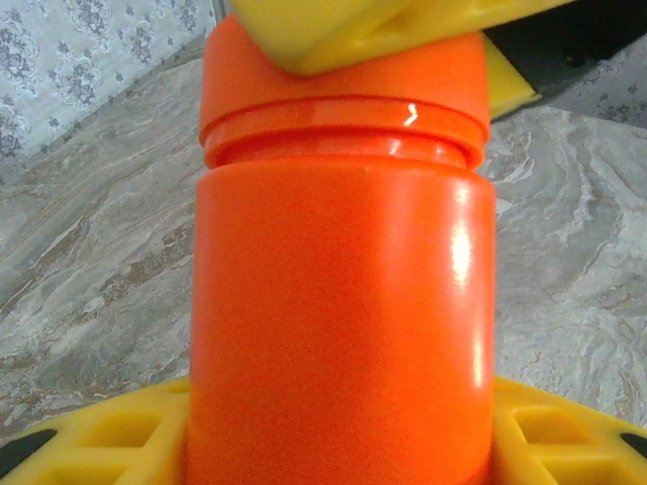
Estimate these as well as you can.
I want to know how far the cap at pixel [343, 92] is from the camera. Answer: 5.1 centimetres
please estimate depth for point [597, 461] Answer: 5.5 centimetres
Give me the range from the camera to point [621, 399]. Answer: 29.9 centimetres
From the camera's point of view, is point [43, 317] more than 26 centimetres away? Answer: Yes
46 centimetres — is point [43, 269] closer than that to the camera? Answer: Yes
